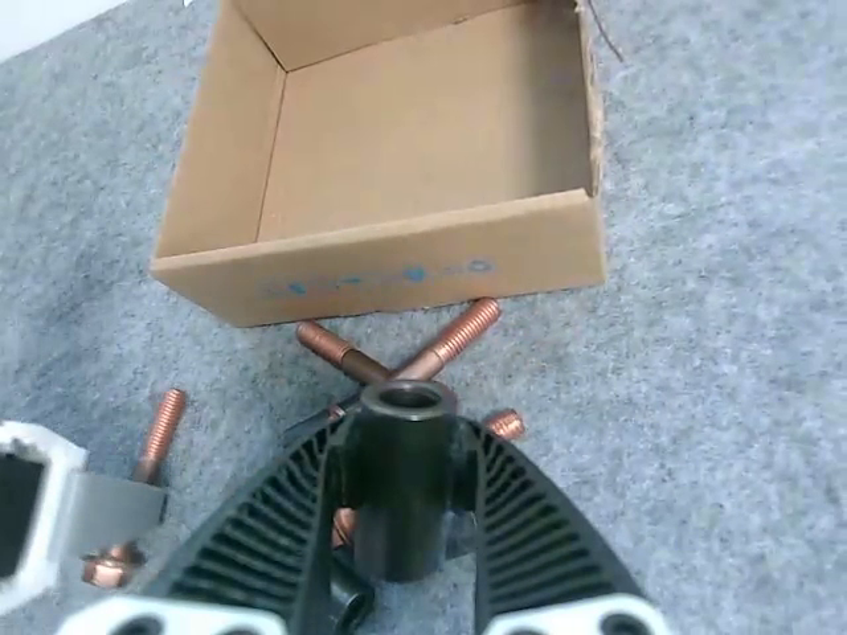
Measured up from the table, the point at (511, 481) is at 3.3 inches.
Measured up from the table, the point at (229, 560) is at 4.5 inches.
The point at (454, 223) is 2.1 inches above the table.
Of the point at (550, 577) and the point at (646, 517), the point at (646, 517) is lower.
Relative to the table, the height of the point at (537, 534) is 3.7 inches.
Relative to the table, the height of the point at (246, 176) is 0.6 inches.
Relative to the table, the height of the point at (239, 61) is 1.3 inches.
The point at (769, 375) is 0.0 inches above the table.
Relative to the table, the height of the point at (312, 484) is 3.9 inches.
